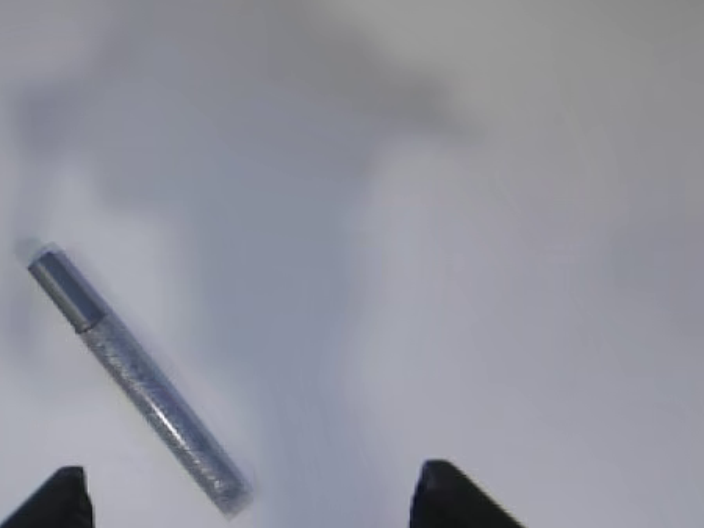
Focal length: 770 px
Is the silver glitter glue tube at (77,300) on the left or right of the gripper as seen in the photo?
left
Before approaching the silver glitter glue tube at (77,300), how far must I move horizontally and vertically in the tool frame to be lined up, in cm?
6.3 cm to the left, 4.0 cm down
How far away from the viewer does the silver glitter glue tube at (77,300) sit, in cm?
approx. 29.6 cm
